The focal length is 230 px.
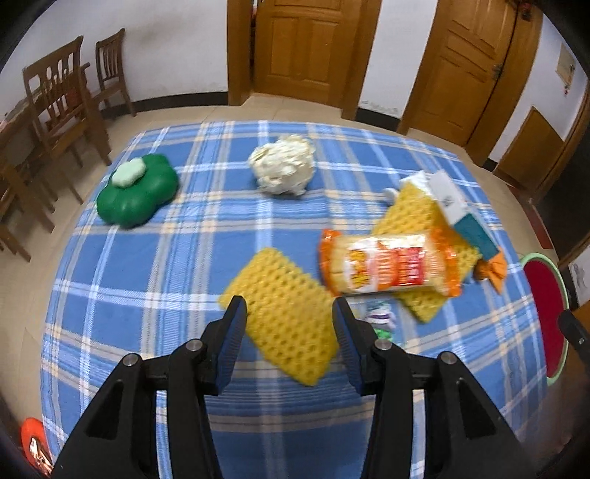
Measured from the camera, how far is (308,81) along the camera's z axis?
149.8cm

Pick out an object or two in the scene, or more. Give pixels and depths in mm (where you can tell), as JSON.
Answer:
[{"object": "red bin", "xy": [546, 313]}, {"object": "small wrapper", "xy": [380, 317], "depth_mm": 132}, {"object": "blue plaid table", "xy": [184, 228], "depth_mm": 180}, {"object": "tissue box", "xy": [461, 214], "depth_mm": 117}, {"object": "yellow sponge", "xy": [284, 319], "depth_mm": 133}, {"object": "crumpled orange paper", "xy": [492, 271]}]

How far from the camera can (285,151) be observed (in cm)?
17.7

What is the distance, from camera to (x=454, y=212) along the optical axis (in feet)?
0.404

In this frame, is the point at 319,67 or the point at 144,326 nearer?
the point at 144,326

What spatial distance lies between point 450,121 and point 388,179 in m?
2.092

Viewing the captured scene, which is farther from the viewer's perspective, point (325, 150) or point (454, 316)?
point (325, 150)

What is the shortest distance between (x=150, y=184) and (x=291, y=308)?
0.168 meters

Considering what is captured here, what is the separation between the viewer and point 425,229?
145 mm

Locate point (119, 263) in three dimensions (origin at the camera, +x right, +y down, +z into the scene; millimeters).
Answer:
(-150, 17, 155)

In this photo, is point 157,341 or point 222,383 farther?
point 157,341

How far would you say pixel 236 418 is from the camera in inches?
4.19

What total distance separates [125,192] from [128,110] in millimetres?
2285

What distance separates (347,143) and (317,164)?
0.072 m

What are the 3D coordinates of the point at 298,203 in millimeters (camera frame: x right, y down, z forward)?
(6, -37, 205)

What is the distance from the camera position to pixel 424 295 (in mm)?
146

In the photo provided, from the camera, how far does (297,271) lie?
0.485 ft

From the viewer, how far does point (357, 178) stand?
0.235m
